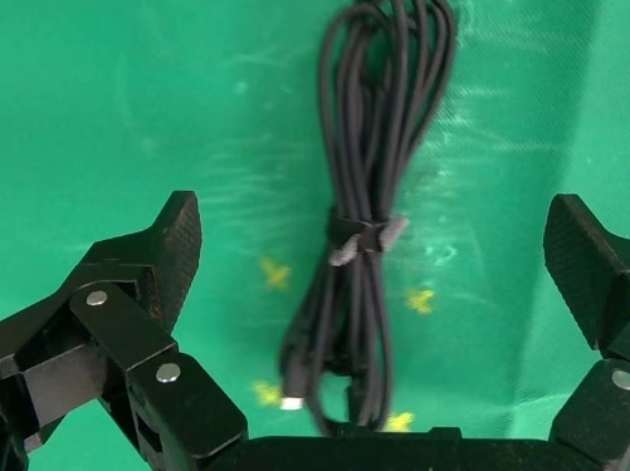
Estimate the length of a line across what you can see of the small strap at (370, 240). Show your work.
Real size ≈ 2.6 cm
Endpoints: (329, 237), (394, 243)
Apparent size = √((394 − 329)² + (243 − 237)²) = 65 px
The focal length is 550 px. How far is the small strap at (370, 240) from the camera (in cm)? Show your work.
Depth = focal length × real size ÷ apparent size = 550 × 2.6 ÷ 65 = 22.0 cm
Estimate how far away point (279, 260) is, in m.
0.236
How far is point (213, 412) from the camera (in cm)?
7.9
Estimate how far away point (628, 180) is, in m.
0.211
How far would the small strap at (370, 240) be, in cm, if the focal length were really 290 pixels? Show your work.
Depth = focal length × real size ÷ apparent size = 290 × 2.6 ÷ 65 = 11.6 cm
